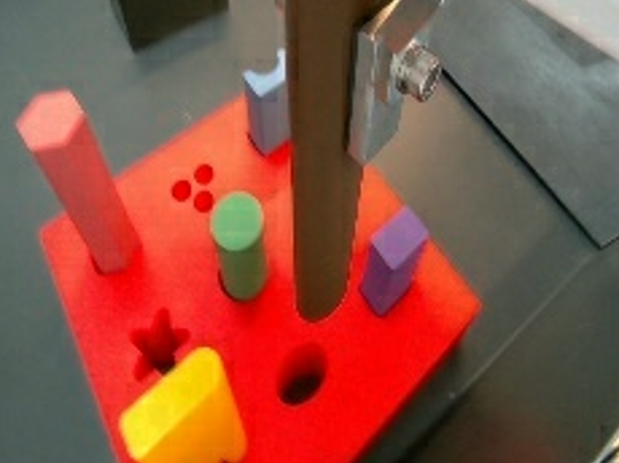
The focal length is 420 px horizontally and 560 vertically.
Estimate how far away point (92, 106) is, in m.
0.43
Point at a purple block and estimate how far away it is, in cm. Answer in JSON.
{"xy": [396, 246], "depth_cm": 25.3}
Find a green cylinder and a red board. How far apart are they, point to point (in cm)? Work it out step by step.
Green cylinder: pixel (238, 222), depth ≈ 25.7 cm
Red board: pixel (370, 367), depth ≈ 27.1 cm
Gap in the image plane ≈ 10.9 cm
Depth gap = 27.1 − 25.7 = 1.4 cm
Total distance = √(gap in the image plane² + depth gap²) = √(10.9² + 1.4²) = 11.0 cm
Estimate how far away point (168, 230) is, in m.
0.31
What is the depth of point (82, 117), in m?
0.23
